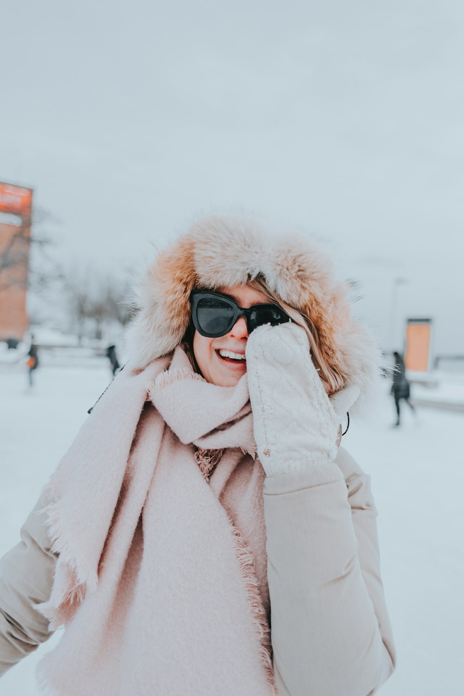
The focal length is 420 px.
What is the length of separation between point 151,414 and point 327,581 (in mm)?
577

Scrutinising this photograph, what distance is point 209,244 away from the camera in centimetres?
120

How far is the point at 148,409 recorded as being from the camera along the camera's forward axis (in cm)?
114

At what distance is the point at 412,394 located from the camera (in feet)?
49.3

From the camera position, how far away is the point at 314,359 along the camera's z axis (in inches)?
45.0

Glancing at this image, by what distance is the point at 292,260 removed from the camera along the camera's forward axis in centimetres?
114

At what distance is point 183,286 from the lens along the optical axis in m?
1.29

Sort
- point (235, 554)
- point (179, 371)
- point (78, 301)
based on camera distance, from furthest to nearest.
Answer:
1. point (78, 301)
2. point (179, 371)
3. point (235, 554)

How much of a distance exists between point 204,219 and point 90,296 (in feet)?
154

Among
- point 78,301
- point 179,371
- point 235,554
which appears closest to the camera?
point 235,554

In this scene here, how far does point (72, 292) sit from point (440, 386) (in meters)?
37.9

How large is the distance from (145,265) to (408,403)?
9.10 metres

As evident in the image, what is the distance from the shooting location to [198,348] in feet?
4.03

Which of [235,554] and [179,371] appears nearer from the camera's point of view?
[235,554]

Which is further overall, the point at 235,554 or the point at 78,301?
the point at 78,301

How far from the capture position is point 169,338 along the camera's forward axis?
1.29 m

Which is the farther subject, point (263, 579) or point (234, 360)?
point (234, 360)

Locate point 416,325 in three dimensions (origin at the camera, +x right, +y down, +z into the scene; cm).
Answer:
(778, -93, 1778)

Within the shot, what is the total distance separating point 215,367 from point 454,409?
13.2 metres

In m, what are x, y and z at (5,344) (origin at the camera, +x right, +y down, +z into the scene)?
(-14.71, -0.26, 27.44)

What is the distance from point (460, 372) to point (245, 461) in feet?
78.8

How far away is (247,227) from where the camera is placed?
3.92ft

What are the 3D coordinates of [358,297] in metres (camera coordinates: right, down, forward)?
(0.38, -0.15, 1.27)
